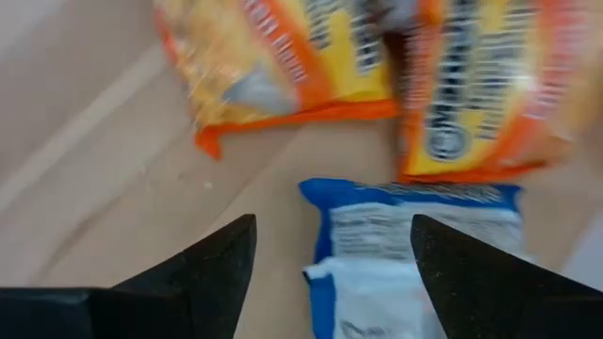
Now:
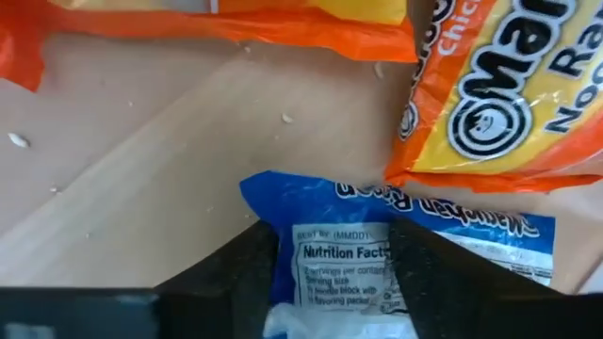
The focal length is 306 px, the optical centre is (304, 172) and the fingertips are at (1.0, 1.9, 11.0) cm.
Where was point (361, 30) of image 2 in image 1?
[365, 105]
